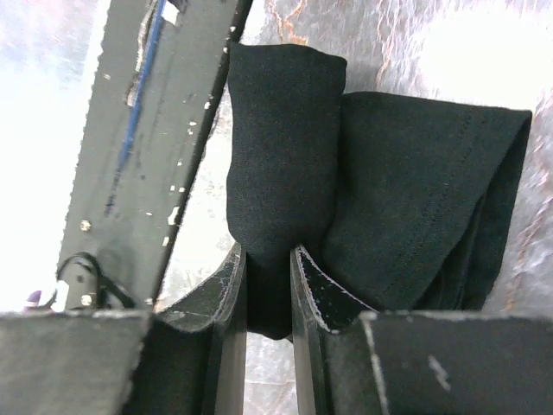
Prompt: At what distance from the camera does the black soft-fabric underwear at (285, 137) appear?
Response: The black soft-fabric underwear at (285, 137) sits about 4.8 in away.

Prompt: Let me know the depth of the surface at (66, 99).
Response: Around 10.5 in.

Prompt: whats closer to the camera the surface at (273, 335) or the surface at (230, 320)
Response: The surface at (230, 320) is nearer the lens.

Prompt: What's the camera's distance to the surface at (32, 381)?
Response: Somewhere near 1.2 in.

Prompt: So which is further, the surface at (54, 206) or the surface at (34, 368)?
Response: The surface at (54, 206) is more distant.

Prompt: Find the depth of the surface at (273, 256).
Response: Close to 5.0 in.

